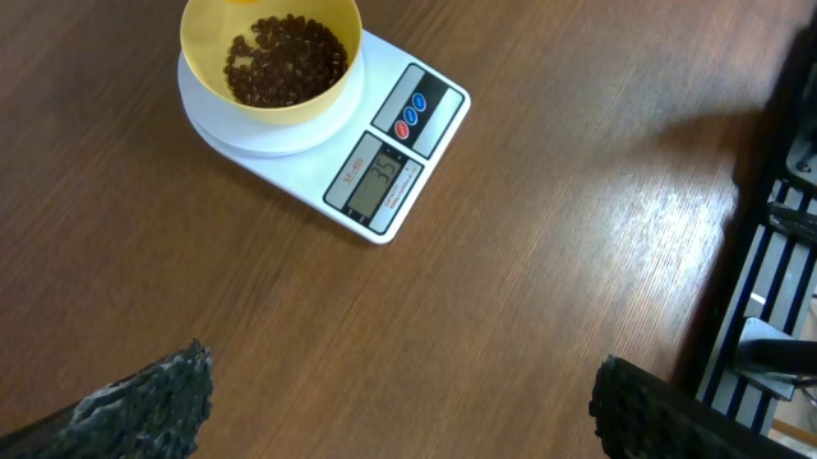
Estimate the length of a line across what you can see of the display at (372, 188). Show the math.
Real size ~ 5.1 cm
Edge pixels: (358, 212), (391, 158)
Apparent size = sqrt((391 - 358)**2 + (212 - 158)**2) = 63 px
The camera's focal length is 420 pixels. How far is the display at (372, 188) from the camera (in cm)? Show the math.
Distance from the camera = focal length * real size / apparent size = 420 * 5.1 / 63 = 34.0 cm
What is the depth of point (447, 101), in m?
0.35
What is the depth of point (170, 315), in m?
0.31
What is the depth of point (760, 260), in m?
0.34
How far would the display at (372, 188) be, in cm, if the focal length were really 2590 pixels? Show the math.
Distance from the camera = focal length * real size / apparent size = 2590 * 5.1 / 63 = 209.7 cm
